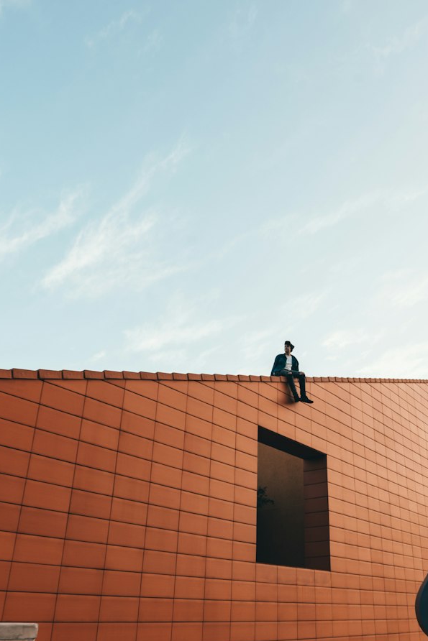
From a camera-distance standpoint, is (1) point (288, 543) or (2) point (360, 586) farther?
(1) point (288, 543)

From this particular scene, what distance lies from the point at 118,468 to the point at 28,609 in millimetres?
1612

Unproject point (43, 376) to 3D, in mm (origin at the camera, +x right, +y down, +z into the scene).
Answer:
(-1731, 624, 5599)

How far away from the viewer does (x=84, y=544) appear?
526 cm

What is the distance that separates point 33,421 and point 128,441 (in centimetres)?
113

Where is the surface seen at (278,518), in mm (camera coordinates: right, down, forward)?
(1318, 4145, 10418)

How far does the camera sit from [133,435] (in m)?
6.12

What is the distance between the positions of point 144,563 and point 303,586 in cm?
311

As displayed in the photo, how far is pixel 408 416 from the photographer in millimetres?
11690

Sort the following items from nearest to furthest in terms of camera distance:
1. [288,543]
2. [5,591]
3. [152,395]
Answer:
[5,591], [152,395], [288,543]

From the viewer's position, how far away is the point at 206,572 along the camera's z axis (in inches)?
245

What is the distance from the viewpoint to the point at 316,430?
885 cm

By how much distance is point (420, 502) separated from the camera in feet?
36.1

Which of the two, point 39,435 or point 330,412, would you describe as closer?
point 39,435

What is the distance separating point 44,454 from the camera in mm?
5315

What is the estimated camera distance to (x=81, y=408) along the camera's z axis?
5.79 meters

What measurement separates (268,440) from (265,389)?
826mm

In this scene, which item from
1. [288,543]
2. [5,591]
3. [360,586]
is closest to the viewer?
[5,591]

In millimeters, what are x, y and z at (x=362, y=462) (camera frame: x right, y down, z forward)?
(2877, 2789, 9696)

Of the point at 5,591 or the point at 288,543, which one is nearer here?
the point at 5,591

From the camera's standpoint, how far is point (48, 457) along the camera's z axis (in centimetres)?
533

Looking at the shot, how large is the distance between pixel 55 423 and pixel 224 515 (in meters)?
2.59

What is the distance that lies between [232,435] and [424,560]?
6326mm
